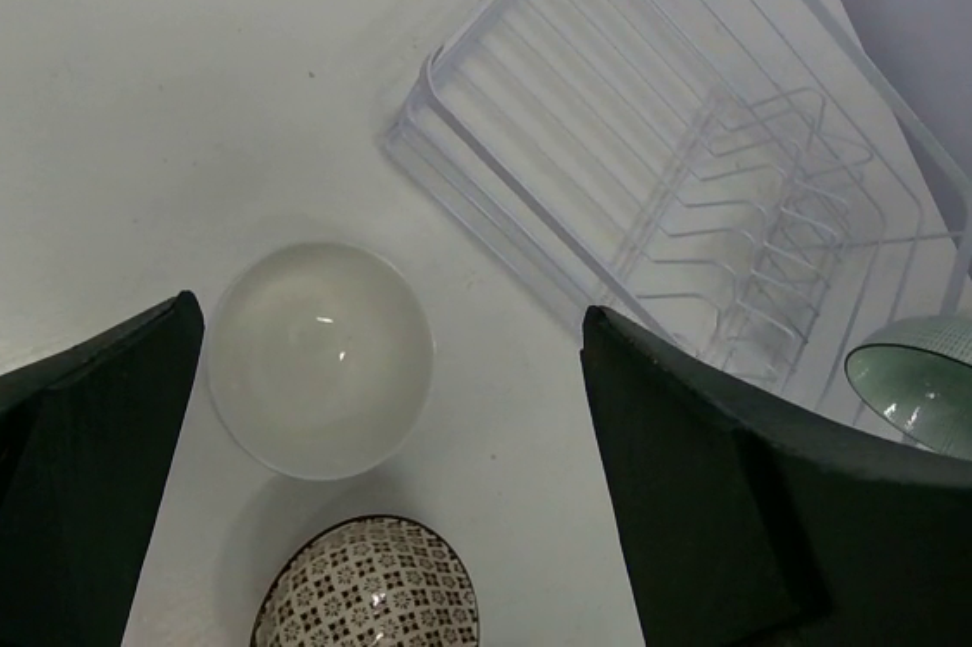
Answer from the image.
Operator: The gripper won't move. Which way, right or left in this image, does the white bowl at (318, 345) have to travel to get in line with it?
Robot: right
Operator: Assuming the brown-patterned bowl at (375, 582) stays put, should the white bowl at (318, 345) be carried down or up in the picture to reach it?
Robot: down
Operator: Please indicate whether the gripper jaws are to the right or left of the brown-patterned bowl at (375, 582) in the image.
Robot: right
